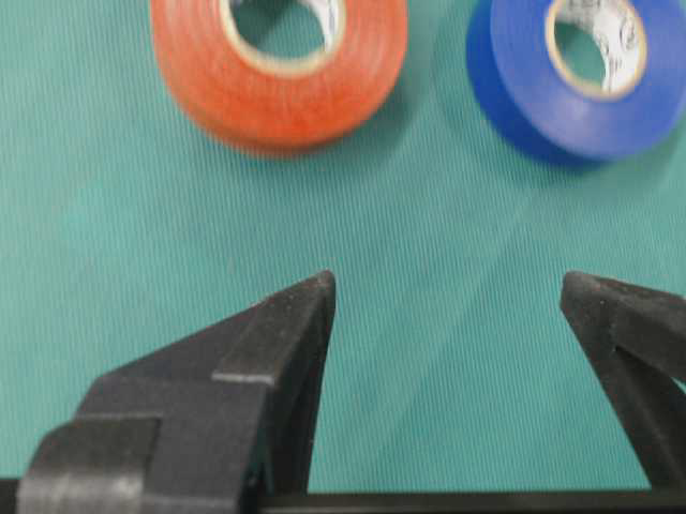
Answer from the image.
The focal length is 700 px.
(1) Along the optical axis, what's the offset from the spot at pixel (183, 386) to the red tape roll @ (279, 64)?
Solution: 4.4 inches
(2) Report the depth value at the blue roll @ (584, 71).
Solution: 9.5 inches
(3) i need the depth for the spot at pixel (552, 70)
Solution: 8.6 inches
